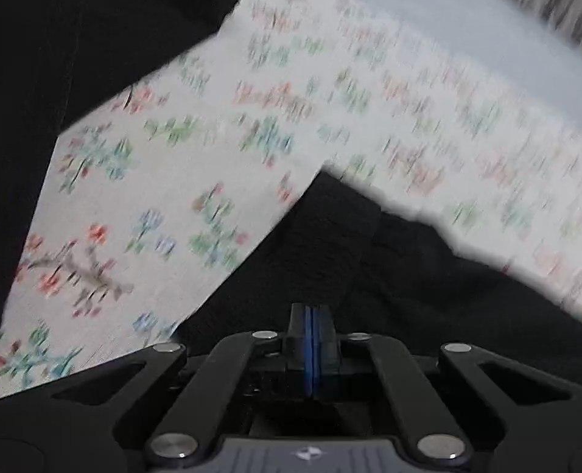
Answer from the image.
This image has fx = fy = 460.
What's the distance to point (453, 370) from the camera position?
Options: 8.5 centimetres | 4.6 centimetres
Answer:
8.5 centimetres
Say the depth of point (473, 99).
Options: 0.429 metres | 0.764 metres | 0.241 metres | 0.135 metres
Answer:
0.429 metres
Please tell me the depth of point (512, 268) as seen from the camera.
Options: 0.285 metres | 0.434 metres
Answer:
0.285 metres
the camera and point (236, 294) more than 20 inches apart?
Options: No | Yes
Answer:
No
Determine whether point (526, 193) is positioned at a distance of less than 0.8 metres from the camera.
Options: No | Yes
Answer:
Yes
